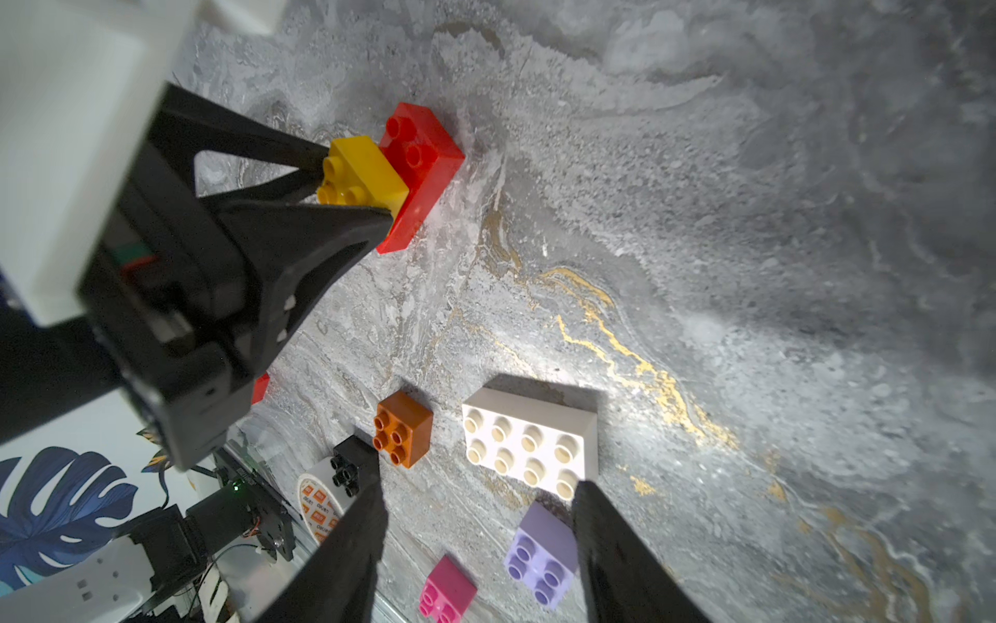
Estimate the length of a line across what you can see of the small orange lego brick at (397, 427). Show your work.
Actual span ≈ 4.0 cm
Opposite edges: (377, 413), (428, 449)
Apparent span = √((428 - 377)² + (449 - 413)²) = 62 px
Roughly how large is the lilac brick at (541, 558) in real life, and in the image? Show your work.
Actual span ≈ 3.6 cm
Opposite edges: (525, 585), (564, 524)
Apparent span = √((564 - 525)² + (585 - 524)²) = 72 px
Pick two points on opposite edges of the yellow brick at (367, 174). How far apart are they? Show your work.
Actual span ≈ 3.6 cm
Opposite edges: (324, 166), (403, 181)
Apparent span = √((403 - 324)² + (181 - 166)²) = 80 px
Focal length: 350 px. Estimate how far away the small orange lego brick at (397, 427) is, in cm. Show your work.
Depth = focal length · actual span / apparent span = 350 · 4.0 / 62 = 22.6 cm
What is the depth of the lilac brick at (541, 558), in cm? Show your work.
Depth = focal length · actual span / apparent span = 350 · 3.6 / 72 = 17.5 cm
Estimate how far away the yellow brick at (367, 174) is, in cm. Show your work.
Depth = focal length · actual span / apparent span = 350 · 3.6 / 80 = 15.8 cm
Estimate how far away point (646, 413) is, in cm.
14.5
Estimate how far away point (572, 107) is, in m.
0.133
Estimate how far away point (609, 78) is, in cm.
12.4
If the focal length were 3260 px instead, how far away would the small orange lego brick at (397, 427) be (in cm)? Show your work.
Depth = focal length · actual span / apparent span = 3260 · 4.0 / 62 = 210.3 cm
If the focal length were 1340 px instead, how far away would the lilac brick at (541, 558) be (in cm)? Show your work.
Depth = focal length · actual span / apparent span = 1340 · 3.6 / 72 = 67.0 cm
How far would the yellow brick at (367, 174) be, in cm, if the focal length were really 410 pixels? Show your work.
Depth = focal length · actual span / apparent span = 410 · 3.6 / 80 = 18.4 cm
